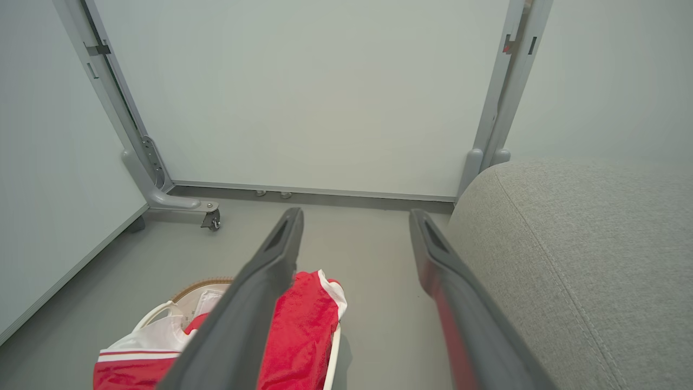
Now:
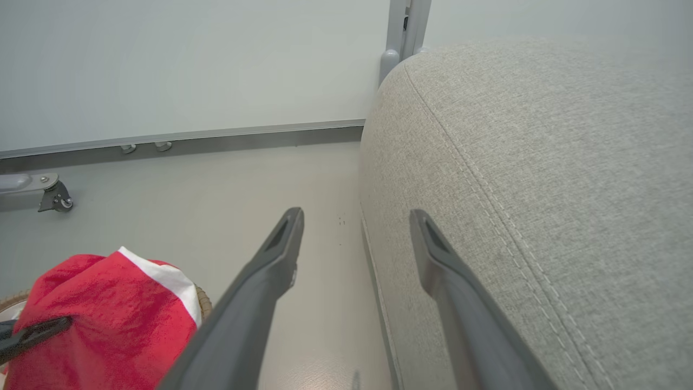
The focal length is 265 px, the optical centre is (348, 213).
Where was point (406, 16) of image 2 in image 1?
[493, 126]
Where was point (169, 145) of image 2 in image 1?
[289, 195]
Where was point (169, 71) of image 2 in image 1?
[311, 148]
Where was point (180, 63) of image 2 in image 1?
[320, 143]
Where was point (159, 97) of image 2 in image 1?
[298, 163]
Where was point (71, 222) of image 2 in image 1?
[217, 239]
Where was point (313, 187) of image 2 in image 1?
[398, 244]
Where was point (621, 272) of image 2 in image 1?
[626, 310]
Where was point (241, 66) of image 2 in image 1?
[361, 150]
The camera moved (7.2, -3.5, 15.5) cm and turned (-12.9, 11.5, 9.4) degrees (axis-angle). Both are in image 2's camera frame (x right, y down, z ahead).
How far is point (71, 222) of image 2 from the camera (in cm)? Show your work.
Same point in image 1: (217, 239)
Lens distortion: too large to triangulate
Depth by eye: about 58.3 cm
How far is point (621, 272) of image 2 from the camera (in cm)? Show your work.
Same point in image 1: (626, 310)
Lens distortion: too large to triangulate
Depth by eye: about 12.0 cm
